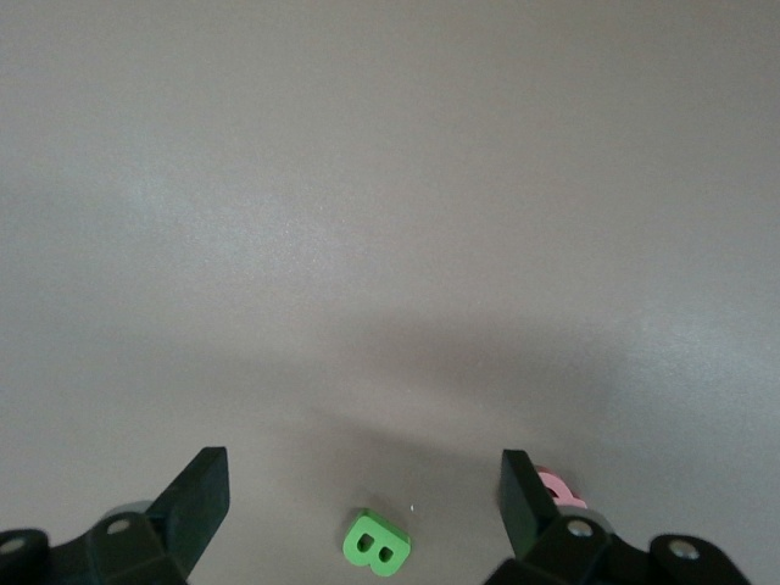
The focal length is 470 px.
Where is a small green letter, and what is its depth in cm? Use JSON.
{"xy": [374, 542], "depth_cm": 23.9}
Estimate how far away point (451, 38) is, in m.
0.244
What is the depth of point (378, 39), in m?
0.245
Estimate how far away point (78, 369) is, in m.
0.248
